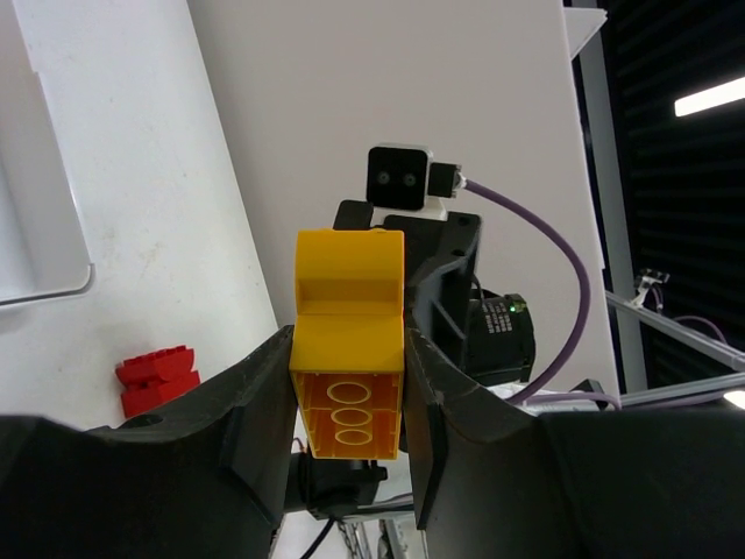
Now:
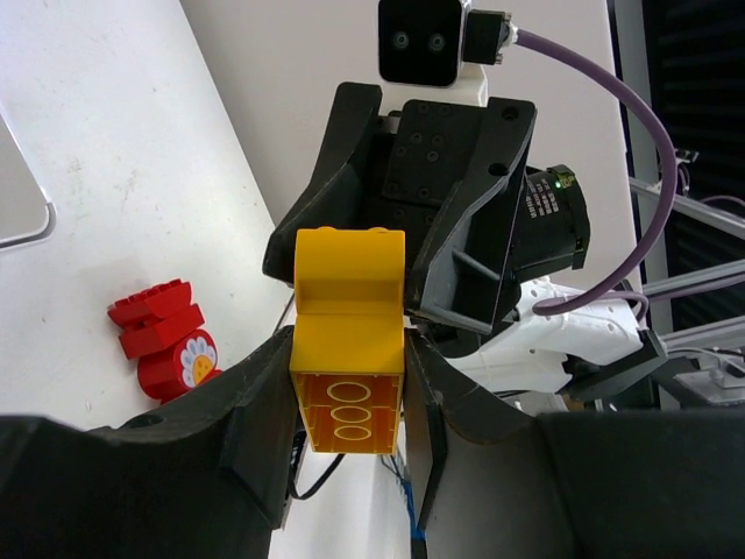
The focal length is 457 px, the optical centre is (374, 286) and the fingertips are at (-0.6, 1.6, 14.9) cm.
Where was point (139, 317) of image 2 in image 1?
[144, 377]
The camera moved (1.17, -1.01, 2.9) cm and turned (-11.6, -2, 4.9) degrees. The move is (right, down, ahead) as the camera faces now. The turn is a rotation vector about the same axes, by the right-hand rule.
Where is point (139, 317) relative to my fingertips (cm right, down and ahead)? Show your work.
Same point in image 1: (144, 377)
Lens distortion: small
With the camera's turn undone = (144, 377) rotated by (11.6, 2, -4.9) degrees = (173, 300)
Shift in x = 173 - 139 = 34 px
Pixels from centre = 173 - 374 = -201 px
Depth = (focal length * move right - pixels from centre * move ahead) / shift = (457 * 1.17 - (-201) * 2.9) / 34 = (534.69 - (-582.9)) / 34 = 1117.59 / 34 = 32.9 cm
Right of the camera ≈ -17.1 cm
Down from the camera ≈ 2.3 cm
From the fingertips = (right, down, depth) - fingertips = (-17.1, 2.3, 32.9) - (-0.6, 1.6, 14.9) = (-16.5, 0.7, 18.0) cm
Between the fingers? no
